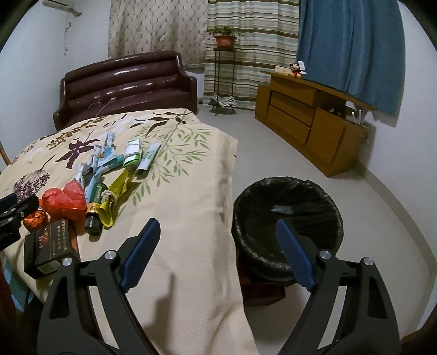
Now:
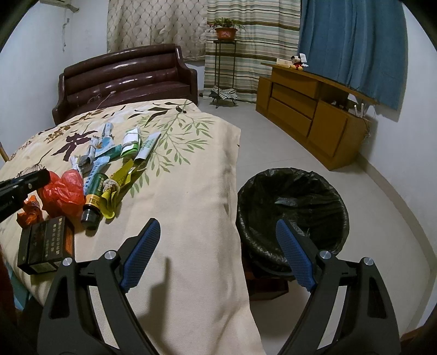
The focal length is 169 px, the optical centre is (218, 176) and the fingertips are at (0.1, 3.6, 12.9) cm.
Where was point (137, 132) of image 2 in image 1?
[138, 143]
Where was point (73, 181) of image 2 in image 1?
[75, 189]
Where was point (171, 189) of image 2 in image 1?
[171, 199]
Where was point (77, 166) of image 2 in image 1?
[80, 175]
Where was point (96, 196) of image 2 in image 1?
[97, 204]
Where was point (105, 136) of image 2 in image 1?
[107, 146]
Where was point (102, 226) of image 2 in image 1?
[105, 232]
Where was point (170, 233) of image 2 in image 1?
[169, 238]
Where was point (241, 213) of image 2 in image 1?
[237, 220]
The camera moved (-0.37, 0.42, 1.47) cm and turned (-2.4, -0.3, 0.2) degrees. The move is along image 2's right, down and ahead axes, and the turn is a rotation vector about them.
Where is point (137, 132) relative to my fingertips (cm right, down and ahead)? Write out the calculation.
Match in image 1: (138, 143)
Lens distortion: too large to triangulate
Depth by eye ~ 24.8 cm
Right of the camera ~ -13.3 cm
Down from the camera ~ -7.1 cm
From the fingertips = (right, down, depth) - fingertips = (-13.3, -7.1, 24.8) - (0.1, 3.6, 12.9) = (-13.4, -10.7, 11.9) cm
Would closing now pinch that exact spot? no
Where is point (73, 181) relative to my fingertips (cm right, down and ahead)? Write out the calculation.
Match in image 1: (75, 189)
Lens distortion: too large to triangulate
Depth by eye ~ 13.8 cm
Right of the camera ~ -16.4 cm
Down from the camera ~ 0.6 cm
From the fingertips = (right, down, depth) - fingertips = (-16.4, 0.6, 13.8) - (0.1, 3.6, 12.9) = (-16.5, -3.0, 0.9) cm
Would closing now pinch that exact spot? no
